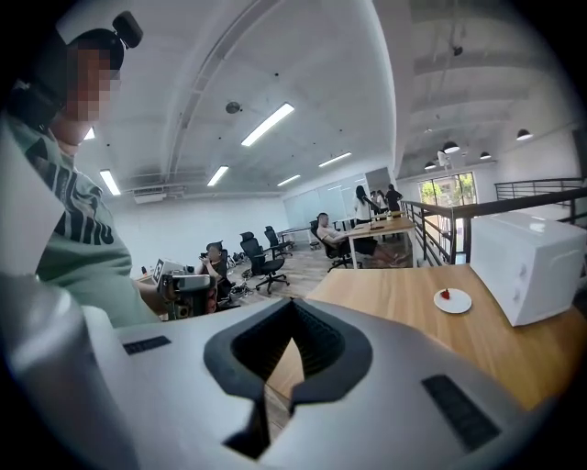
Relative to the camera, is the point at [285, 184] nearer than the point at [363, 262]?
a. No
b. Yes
a
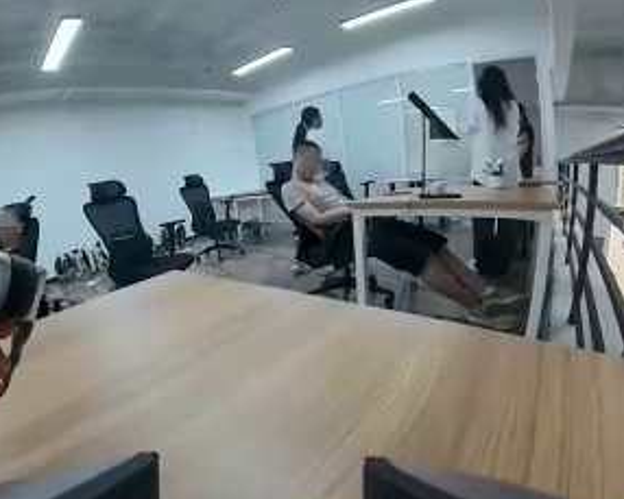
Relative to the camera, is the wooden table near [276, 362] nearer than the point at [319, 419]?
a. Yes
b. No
b
